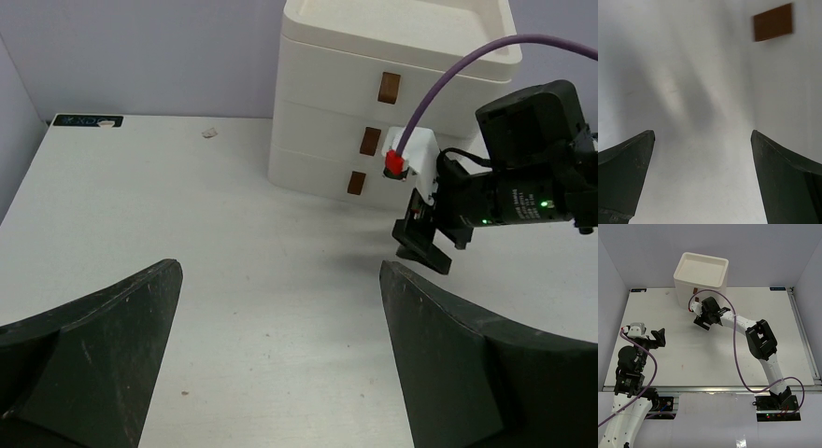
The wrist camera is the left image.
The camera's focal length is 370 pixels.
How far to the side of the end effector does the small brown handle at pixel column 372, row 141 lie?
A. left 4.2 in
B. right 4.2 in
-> B.
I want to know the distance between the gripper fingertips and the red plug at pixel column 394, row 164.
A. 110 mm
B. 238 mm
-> B.
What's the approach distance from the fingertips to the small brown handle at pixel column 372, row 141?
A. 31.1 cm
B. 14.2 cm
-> A.
